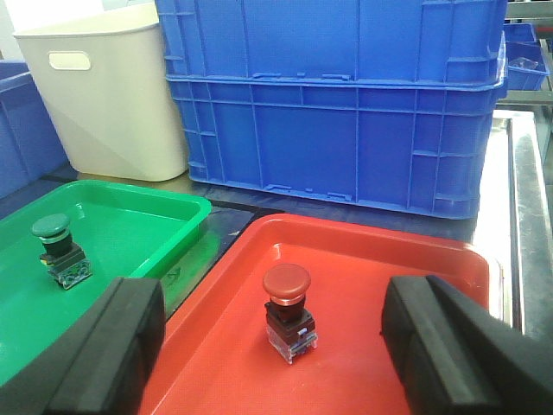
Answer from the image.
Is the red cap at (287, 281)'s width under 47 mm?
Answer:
Yep
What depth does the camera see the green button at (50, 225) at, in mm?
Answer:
About 444 mm
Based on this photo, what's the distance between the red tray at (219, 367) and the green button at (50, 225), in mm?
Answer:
About 232 mm
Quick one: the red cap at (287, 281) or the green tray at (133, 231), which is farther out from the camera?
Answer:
The green tray
